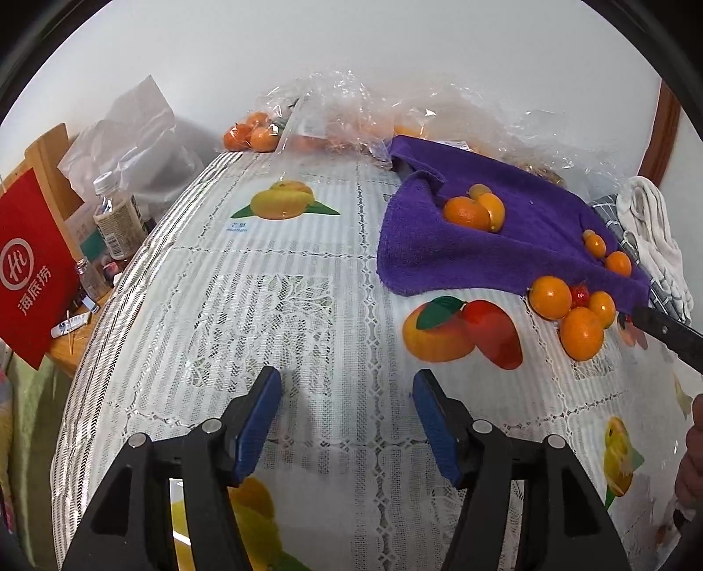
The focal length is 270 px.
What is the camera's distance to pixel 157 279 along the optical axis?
151mm

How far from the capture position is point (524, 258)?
159 mm

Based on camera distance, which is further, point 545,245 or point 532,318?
point 545,245

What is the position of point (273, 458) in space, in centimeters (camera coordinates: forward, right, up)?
(9.8, -3.1, -6.5)

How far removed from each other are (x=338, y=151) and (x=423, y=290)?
21.9 centimetres

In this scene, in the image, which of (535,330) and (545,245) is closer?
(535,330)

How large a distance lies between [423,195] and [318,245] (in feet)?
0.267

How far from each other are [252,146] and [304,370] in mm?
300

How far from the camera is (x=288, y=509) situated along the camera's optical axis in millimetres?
84

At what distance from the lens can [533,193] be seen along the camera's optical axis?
0.299m

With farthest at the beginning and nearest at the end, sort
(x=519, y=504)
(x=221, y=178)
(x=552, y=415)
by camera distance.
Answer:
(x=221, y=178) > (x=552, y=415) > (x=519, y=504)

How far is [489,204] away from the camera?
203 millimetres

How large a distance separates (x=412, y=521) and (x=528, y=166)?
18.87 inches

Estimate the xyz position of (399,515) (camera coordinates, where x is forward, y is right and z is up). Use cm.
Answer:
(8.6, 2.2, -8.8)

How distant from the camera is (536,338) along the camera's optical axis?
0.500 feet

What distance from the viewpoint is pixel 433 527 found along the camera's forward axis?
0.268 feet

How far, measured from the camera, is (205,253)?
6.71 inches

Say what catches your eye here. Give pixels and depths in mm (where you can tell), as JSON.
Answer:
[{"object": "rumpled purple terry towel", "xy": [541, 224], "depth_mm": 252}, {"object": "lace-clothed bench", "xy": [264, 308]}]
